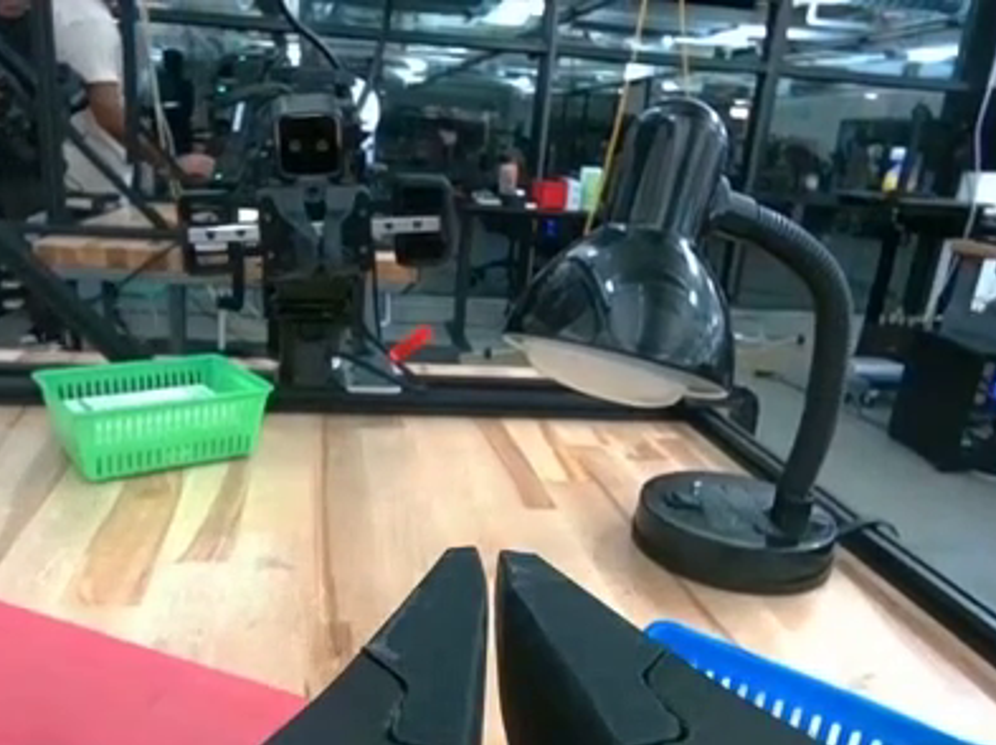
Input: How far is the lamp from where the picture was taken?
A: 23.4 cm B: 42.9 cm
Output: B
Input: Do we move right or left to line up with the lamp?
A: left B: right
Output: B
Input: how far do the fingers have to go forward to get to the blue basket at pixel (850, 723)
A: 28.1 cm B: 15.4 cm C: 8.4 cm
Output: B
Input: The blue basket is on the left or the right of the end effector?
A: left B: right
Output: B
